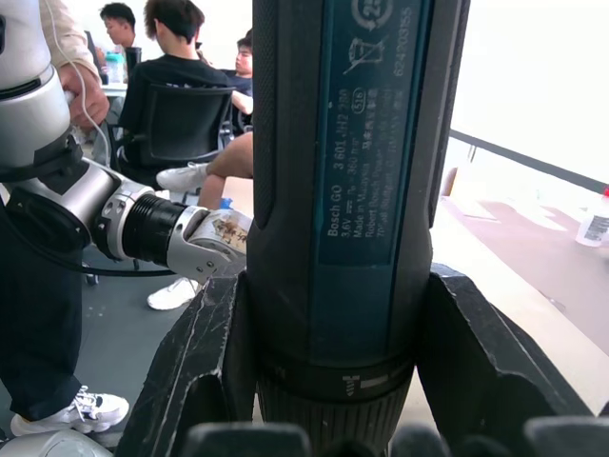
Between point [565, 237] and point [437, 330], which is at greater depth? Point [565, 237] sits farther back.
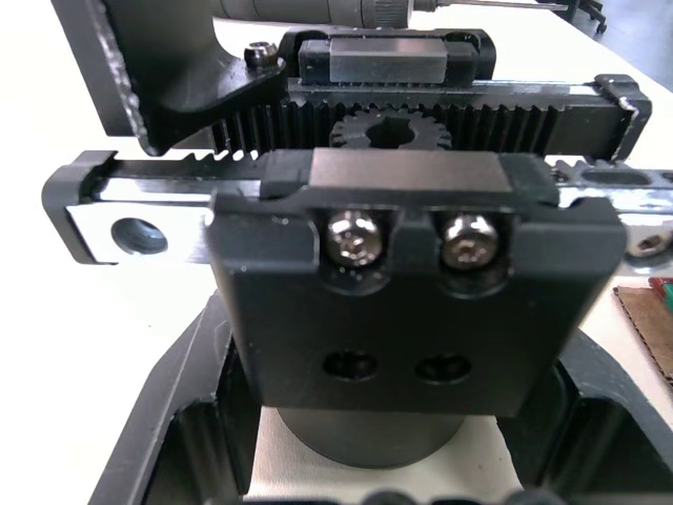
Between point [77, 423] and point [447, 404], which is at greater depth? Point [77, 423] sits farther back.
